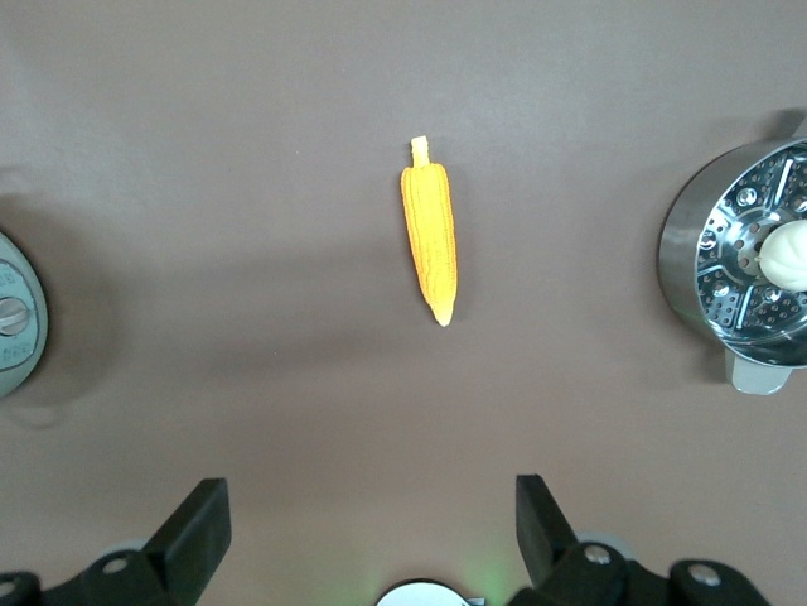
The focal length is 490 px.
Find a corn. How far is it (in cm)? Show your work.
Pixel: (424, 182)
Edges: (418, 137), (442, 324)
Size in pixels = √((442 - 418)² + (324 - 137)²) = 189 px
True size ≈ 20.8 cm
Depth = focal length × true size / size in pixels = 490 × 20.8 / 189 = 53.9 cm
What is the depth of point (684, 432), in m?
0.623
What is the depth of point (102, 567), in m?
0.101
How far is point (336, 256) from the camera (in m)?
0.573
